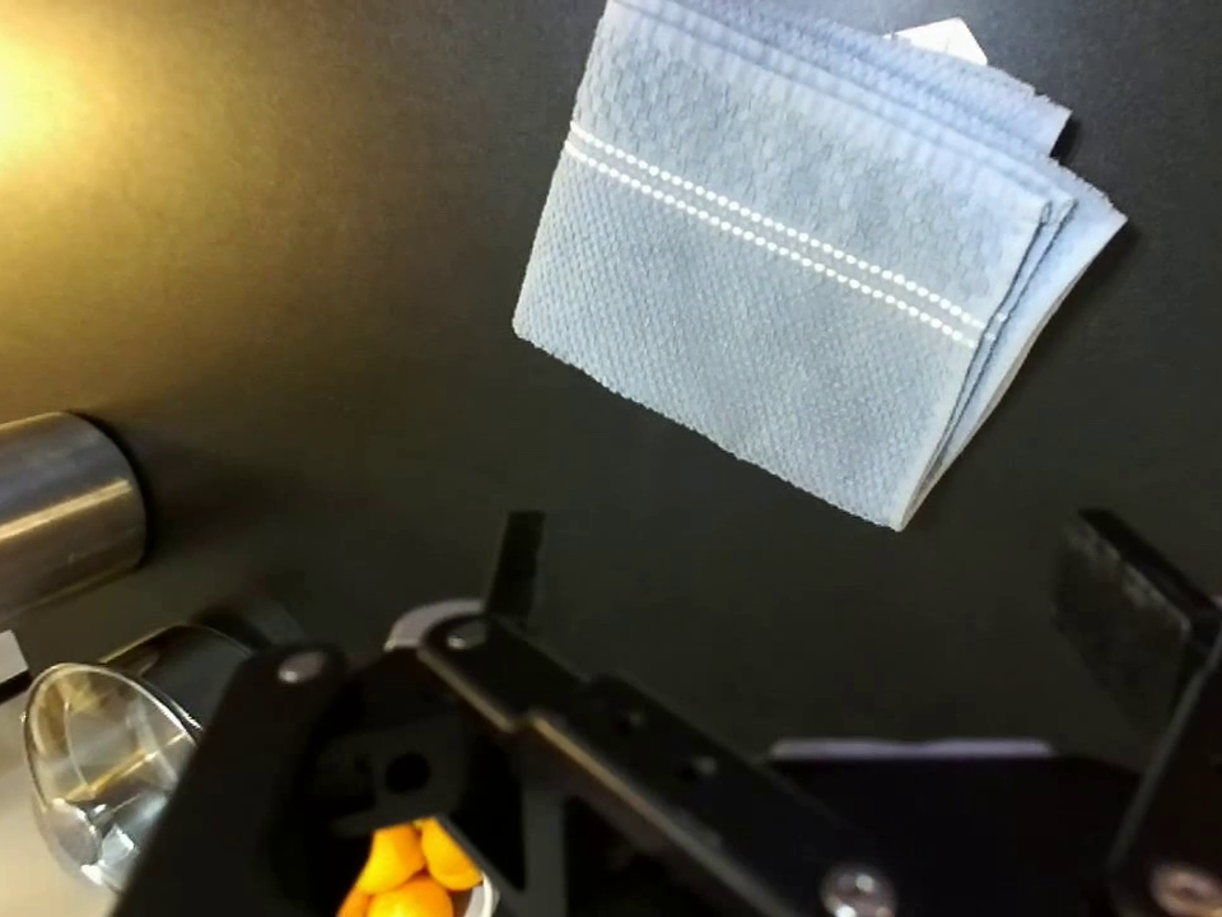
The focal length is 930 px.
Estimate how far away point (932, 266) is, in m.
0.389
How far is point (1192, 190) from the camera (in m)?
0.365
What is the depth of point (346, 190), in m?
0.521
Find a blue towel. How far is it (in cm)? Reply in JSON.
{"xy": [819, 240], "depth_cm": 40.3}
